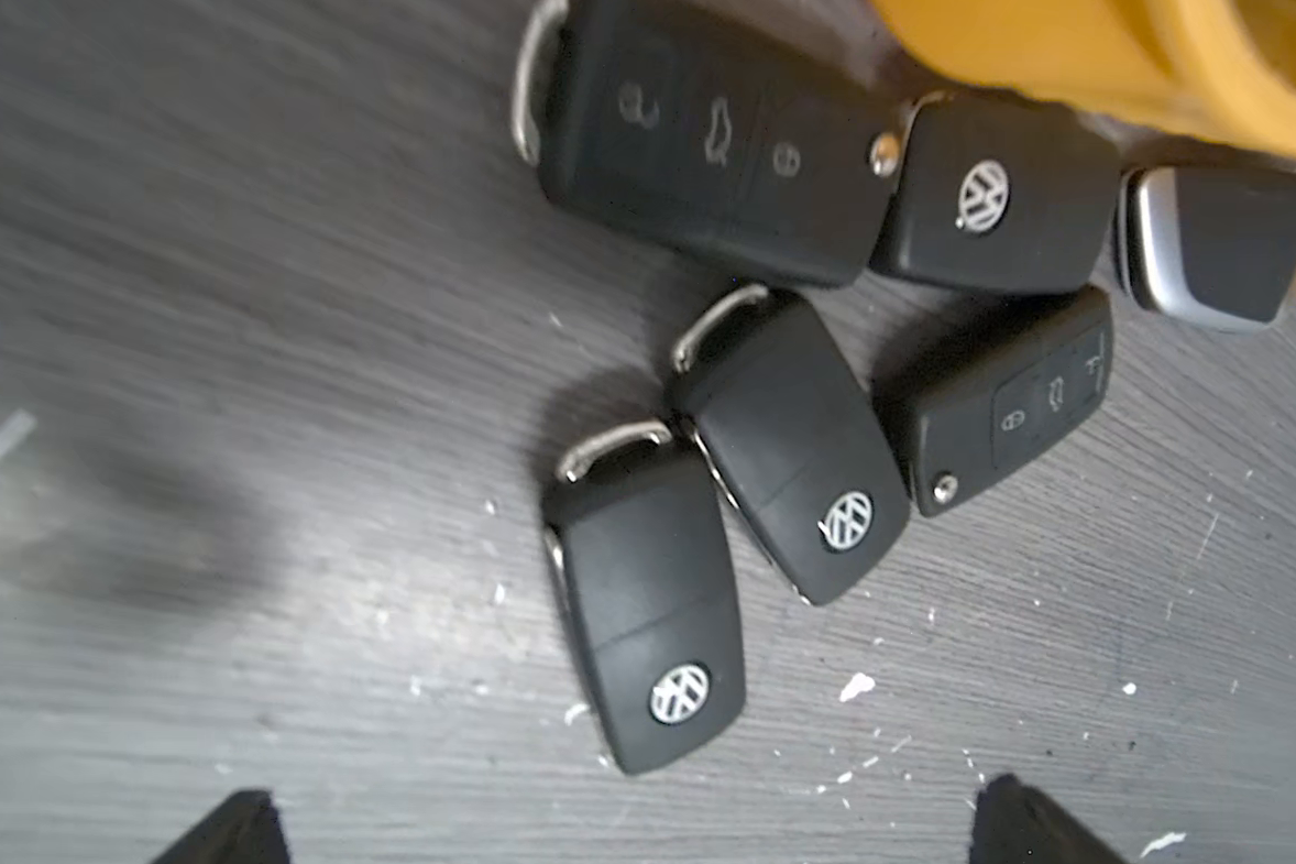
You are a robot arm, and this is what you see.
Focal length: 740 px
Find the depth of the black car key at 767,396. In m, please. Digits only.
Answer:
0.136
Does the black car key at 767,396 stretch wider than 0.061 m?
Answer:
no
